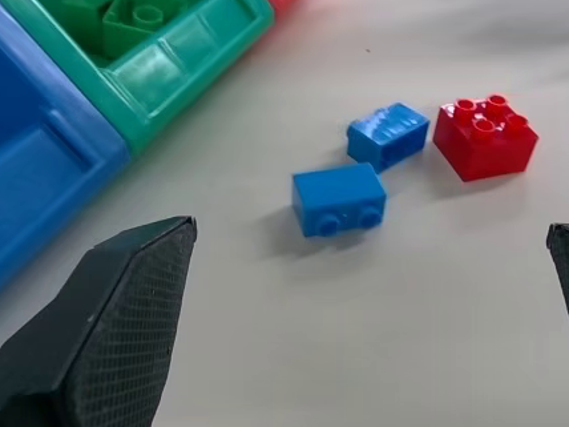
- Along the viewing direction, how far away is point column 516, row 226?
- ~206 mm
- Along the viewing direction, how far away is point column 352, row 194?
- ~197 mm
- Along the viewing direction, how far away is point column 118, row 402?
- ~70 mm
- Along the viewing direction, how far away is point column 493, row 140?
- ~217 mm
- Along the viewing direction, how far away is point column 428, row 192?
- ~222 mm
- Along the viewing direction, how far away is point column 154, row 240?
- ~86 mm
